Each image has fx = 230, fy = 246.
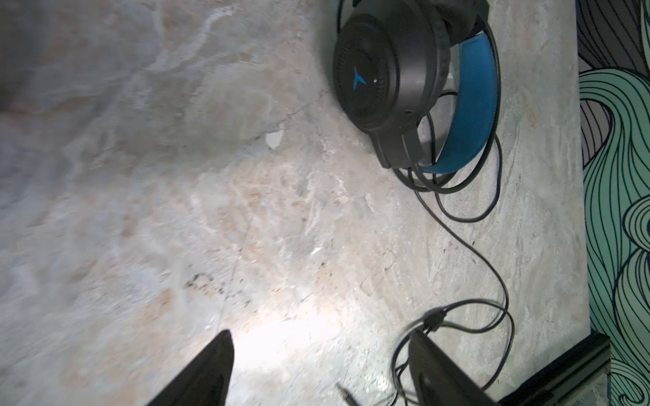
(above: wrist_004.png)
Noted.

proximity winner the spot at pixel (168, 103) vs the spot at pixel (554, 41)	the spot at pixel (168, 103)
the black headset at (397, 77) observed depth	6.5 inches
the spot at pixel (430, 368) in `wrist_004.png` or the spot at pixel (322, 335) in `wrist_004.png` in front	the spot at pixel (430, 368) in `wrist_004.png`
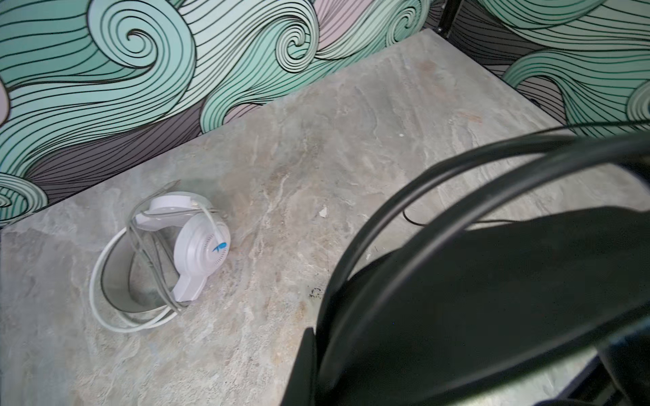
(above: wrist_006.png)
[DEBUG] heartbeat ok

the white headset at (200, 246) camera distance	13.1 inches
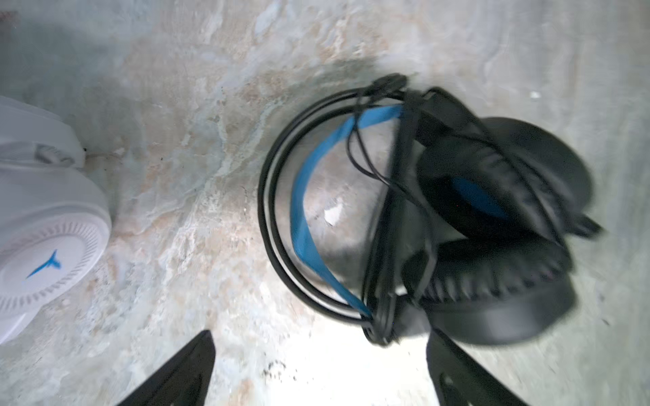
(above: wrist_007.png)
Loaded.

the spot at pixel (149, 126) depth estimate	7.8 inches
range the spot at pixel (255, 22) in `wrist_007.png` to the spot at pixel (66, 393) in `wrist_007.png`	13.2 inches
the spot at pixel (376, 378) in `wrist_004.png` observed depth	10.6 inches
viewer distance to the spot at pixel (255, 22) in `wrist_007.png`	8.3 inches
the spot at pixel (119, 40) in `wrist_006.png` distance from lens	14.6 inches
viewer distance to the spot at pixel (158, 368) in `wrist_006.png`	13.7 inches
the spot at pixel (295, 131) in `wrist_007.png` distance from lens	8.2 inches
